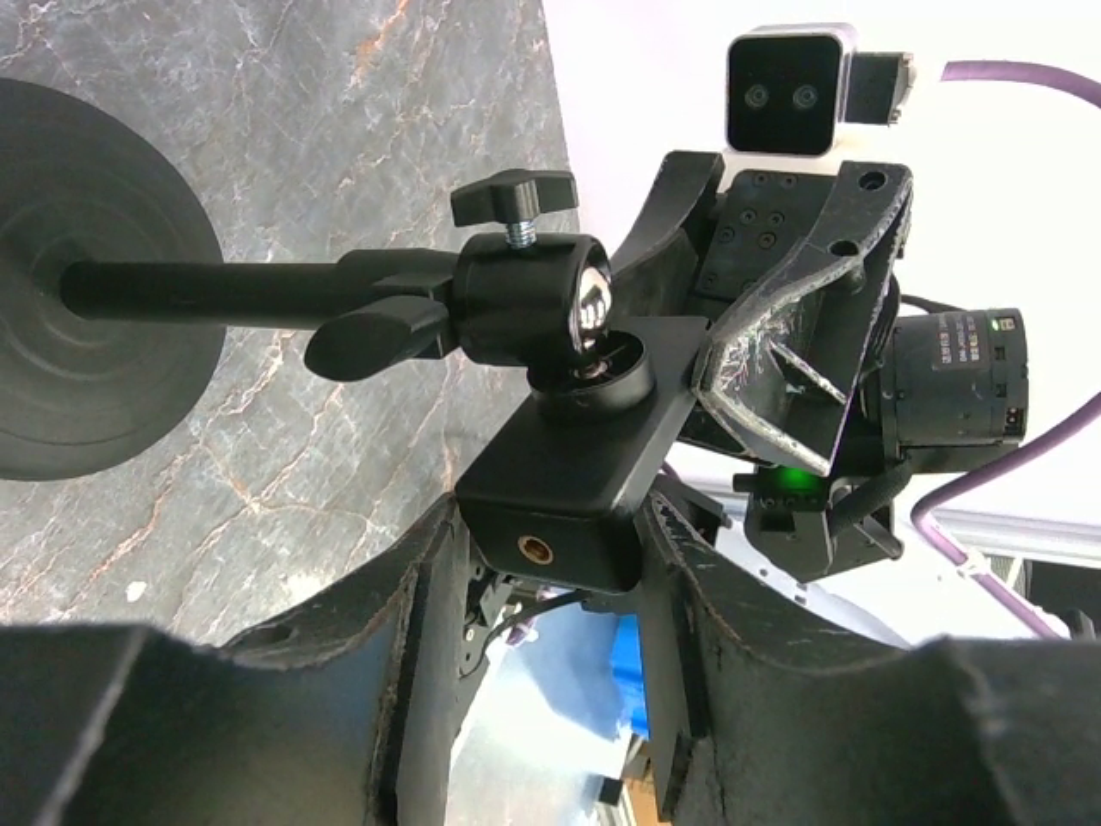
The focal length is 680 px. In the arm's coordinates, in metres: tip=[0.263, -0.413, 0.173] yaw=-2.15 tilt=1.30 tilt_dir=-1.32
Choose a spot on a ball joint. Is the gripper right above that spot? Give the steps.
Ball joint: pixel (535, 302)
Where the gripper would land: (107, 461)
Gap right in the image ~ -0.019 m (measured parallel to the ground, though from here the point appears right of the landing spot)
Gap up in the image ~ 0.041 m
Image right, in the arm's axes = (cos(yaw), sin(yaw)) = (cos(-2.15), sin(-2.15)) = (-0.547, -0.837)
Image up, in the arm's axes = (-sin(yaw), cos(yaw)) = (0.837, -0.547)
Move = gap right * image right + gap up * image up = -0.019 * (-0.547, -0.837) + 0.041 * (0.837, -0.547) = (0.045, -0.007) m
Target = tip + move = (0.263, -0.413) + (0.045, -0.007) = (0.308, -0.420) m
Distance to move = sqrt(0.045**2 + (-0.007)**2) = 0.046 m
Lined up (within 0.02 m)? 0.046 >= 0.02, so no
